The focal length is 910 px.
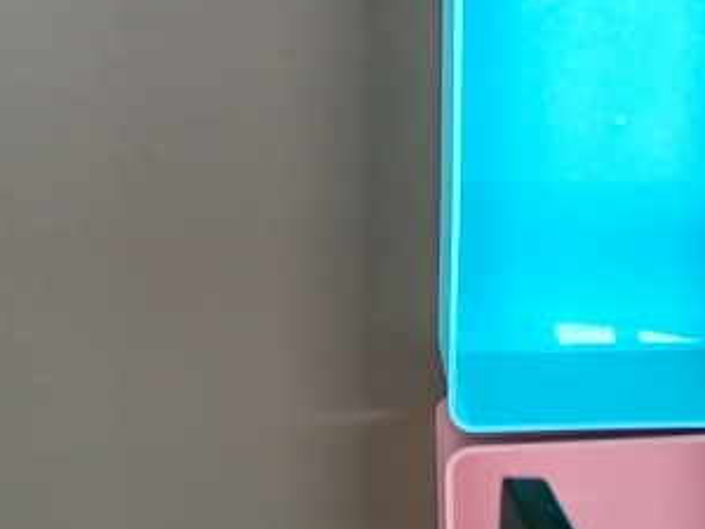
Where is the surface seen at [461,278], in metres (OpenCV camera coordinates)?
(0.069, 0.008, 0.594)

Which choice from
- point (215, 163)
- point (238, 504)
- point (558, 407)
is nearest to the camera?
point (558, 407)

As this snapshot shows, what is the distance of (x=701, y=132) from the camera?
22.82 inches

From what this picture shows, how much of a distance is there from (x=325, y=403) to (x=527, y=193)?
18.8 cm

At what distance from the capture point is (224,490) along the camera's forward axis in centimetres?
61.8

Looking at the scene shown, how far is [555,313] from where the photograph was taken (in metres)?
0.603

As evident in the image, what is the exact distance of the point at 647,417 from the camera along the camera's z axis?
51.0 centimetres

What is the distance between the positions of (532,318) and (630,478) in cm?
12.8

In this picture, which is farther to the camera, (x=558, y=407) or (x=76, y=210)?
(x=76, y=210)

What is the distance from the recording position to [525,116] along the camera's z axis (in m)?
0.571

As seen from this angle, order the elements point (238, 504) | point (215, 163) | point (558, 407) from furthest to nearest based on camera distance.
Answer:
point (238, 504), point (215, 163), point (558, 407)

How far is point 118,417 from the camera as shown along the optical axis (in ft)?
1.974

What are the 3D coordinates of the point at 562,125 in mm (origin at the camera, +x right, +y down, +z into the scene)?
(132, -88, 574)

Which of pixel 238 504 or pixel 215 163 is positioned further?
pixel 238 504

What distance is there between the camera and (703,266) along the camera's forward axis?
23.64 inches

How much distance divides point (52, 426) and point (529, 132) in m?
0.363

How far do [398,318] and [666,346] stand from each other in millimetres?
176

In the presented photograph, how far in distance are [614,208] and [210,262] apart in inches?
10.23

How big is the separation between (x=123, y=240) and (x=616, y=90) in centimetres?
32.5

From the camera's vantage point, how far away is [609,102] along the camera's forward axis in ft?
1.876

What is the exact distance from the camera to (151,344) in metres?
0.592

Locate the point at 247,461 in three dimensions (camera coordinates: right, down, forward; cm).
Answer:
(-7.0, 12.9, 61.4)

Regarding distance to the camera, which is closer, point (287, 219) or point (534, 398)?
point (534, 398)
